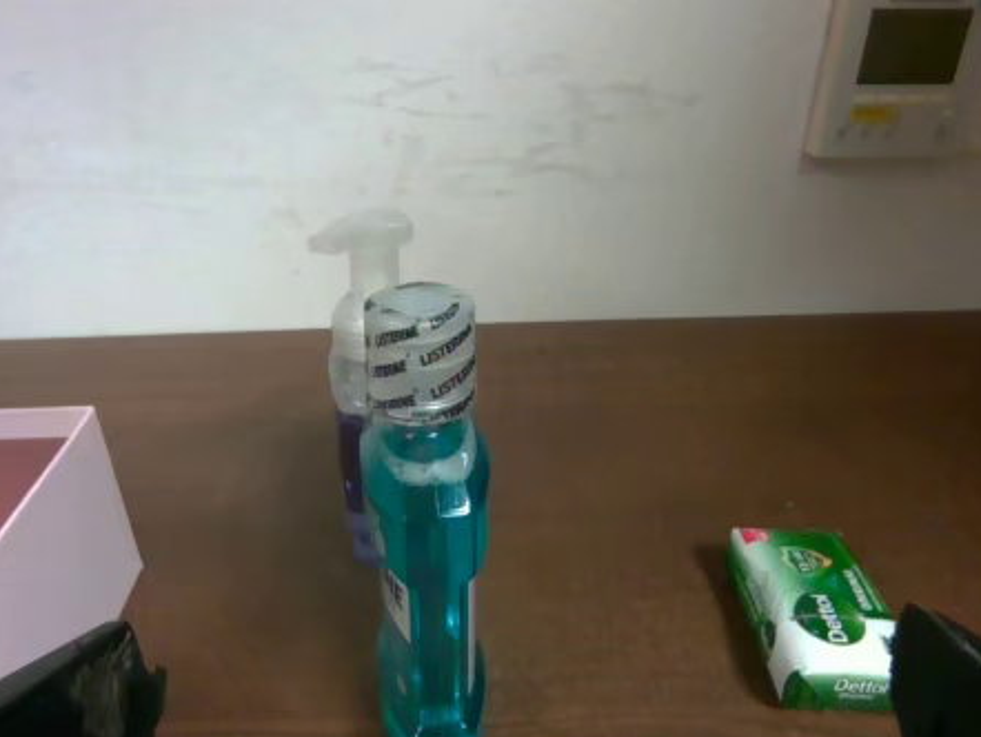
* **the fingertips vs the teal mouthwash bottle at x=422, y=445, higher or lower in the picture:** lower
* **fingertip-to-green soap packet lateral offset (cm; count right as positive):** +13.4
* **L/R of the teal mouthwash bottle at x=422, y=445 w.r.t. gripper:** left
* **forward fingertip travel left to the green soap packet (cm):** 15.5
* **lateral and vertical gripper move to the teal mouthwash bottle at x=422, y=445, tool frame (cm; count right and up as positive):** (-1.9, -2.6)
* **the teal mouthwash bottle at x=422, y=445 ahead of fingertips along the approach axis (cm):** 10.8
